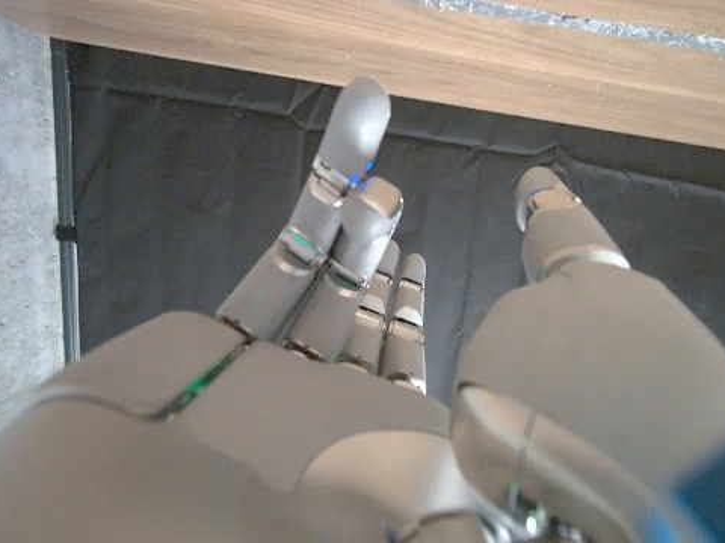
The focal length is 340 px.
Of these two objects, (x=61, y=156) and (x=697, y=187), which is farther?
(x=61, y=156)

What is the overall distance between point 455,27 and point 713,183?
20.80 inches

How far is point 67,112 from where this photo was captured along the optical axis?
56.7 centimetres

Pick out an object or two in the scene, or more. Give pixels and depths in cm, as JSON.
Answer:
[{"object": "dark curtain", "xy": [183, 166], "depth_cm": 55.8}]

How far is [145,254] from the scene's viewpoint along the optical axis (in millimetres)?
582

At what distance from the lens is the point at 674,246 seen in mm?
523

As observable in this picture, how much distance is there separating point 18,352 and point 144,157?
34.0 cm

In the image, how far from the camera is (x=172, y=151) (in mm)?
556

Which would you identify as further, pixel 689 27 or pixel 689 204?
pixel 689 204

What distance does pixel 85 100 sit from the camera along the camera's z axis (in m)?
0.560

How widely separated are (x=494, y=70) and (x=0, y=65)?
641 mm

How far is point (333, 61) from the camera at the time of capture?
16.71 inches

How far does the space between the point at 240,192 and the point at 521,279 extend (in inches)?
18.70

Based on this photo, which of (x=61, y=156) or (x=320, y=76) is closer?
(x=320, y=76)

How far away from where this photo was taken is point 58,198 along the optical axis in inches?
23.25

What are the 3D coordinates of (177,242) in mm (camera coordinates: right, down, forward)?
(-299, -43, 574)

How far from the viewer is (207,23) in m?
0.383

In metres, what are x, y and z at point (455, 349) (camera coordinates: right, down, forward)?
(0.161, 0.124, 0.566)
